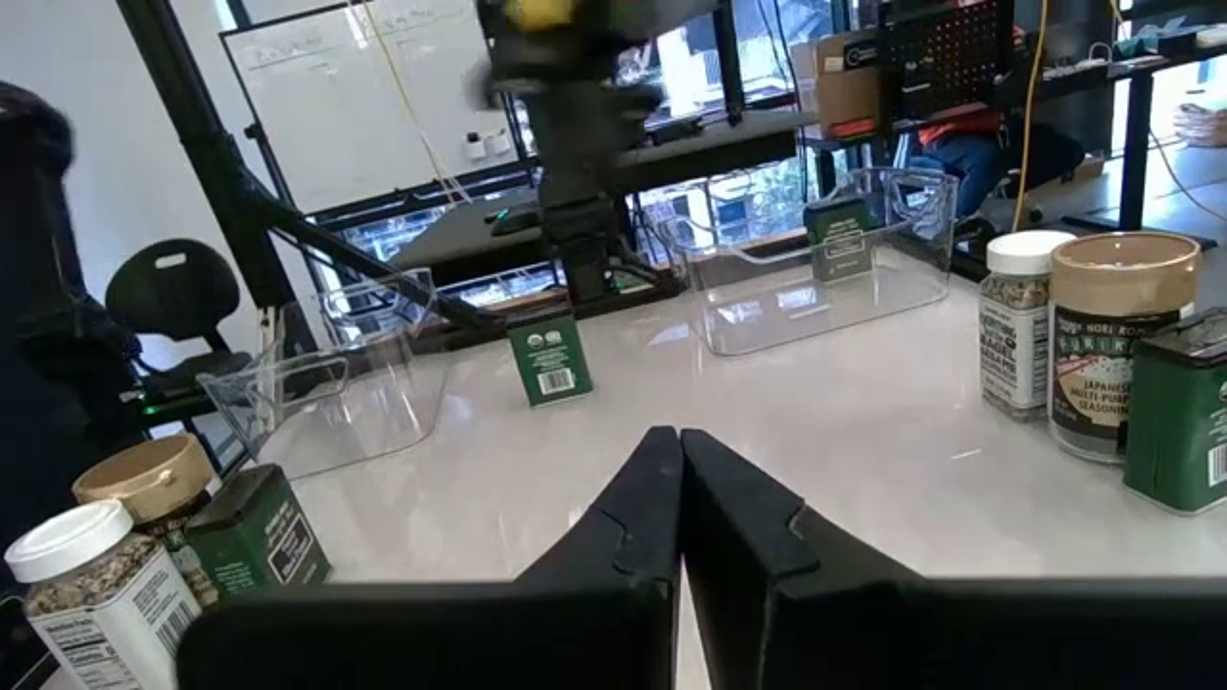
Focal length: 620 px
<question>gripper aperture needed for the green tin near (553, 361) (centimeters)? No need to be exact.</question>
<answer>roughly 6 centimeters</answer>
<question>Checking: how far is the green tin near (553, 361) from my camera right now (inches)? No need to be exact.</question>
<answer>roughly 21 inches</answer>
